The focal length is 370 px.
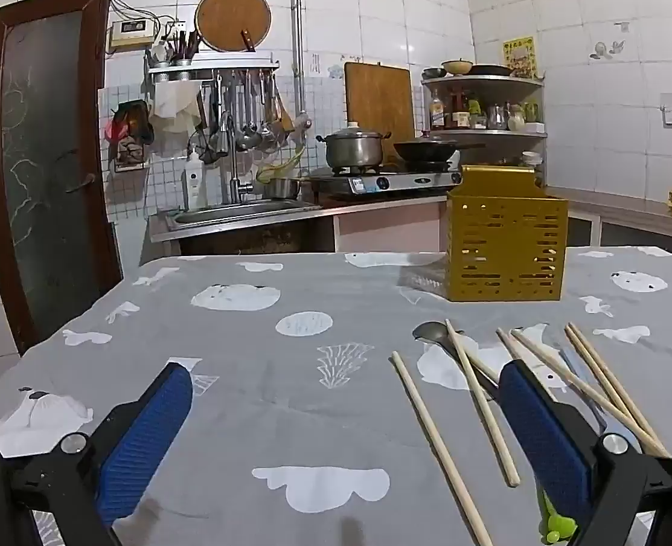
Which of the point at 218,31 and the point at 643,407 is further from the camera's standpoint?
the point at 218,31

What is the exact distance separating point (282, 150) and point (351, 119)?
1.379ft

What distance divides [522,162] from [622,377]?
82.82 inches

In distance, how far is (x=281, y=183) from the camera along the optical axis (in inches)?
63.61

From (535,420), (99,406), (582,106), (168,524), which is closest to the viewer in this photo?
(535,420)

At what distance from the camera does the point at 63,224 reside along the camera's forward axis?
133.4 centimetres

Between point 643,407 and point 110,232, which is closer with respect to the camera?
point 643,407

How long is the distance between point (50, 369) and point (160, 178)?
1.384m

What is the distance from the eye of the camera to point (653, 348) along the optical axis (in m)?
0.272

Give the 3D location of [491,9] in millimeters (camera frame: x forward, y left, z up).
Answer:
(1898, -1049, 1770)

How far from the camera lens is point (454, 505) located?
16.7 centimetres

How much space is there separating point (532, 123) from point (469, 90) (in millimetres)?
429

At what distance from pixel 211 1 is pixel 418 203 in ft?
4.385

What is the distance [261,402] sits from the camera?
0.272 metres

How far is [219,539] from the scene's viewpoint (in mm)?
152

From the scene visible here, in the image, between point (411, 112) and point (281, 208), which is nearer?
point (281, 208)

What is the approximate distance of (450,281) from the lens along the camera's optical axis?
44.4 centimetres

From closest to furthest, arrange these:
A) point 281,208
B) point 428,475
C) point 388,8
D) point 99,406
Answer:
point 428,475 < point 99,406 < point 281,208 < point 388,8

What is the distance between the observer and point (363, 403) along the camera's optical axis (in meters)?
0.266

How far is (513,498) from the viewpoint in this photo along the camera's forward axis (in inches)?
6.44

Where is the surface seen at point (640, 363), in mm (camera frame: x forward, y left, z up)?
(256, -285, -88)

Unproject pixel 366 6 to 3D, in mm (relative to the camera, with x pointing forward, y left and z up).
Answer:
(1711, -167, 1494)

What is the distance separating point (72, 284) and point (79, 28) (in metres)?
1.192
